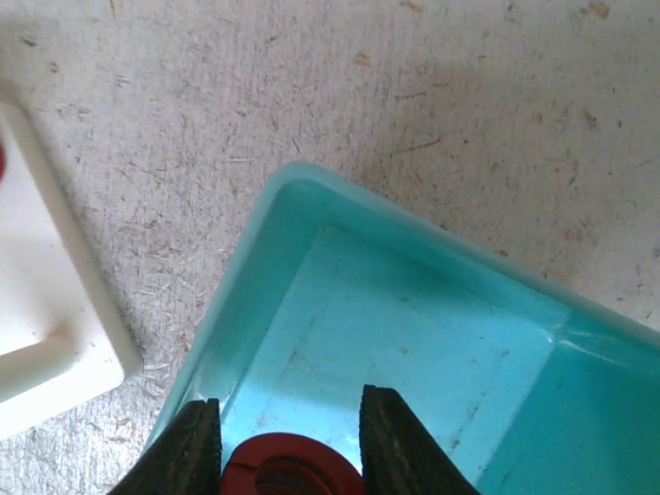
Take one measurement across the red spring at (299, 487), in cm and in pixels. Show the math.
Real span ≈ 2.6 cm
Edges: (221, 487), (364, 487)
Span in pixels = 364 - 221 = 143 px
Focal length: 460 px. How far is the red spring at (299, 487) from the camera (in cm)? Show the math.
Distance from the camera = focal length · real span / span in pixels = 460 · 2.6 / 143 = 8.4 cm
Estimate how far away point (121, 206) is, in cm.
17.7
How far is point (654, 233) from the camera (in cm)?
15.1
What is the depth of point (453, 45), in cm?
15.7
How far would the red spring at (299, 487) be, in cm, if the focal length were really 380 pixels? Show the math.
Distance from the camera = focal length · real span / span in pixels = 380 · 2.6 / 143 = 6.9 cm
